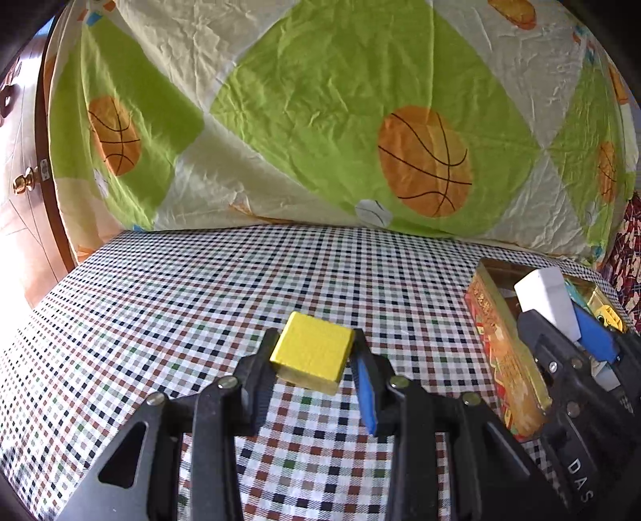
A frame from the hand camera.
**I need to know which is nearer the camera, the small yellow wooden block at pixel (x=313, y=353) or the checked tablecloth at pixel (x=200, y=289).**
the small yellow wooden block

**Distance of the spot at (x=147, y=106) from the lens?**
approx. 25.1 cm

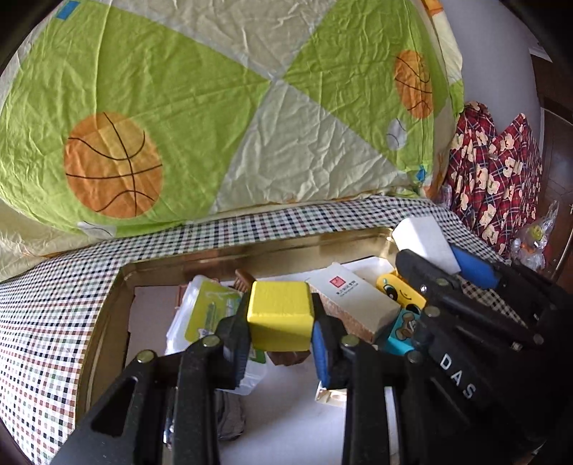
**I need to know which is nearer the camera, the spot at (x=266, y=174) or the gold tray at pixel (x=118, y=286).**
the gold tray at pixel (x=118, y=286)

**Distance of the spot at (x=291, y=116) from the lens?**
approx. 27.2 cm

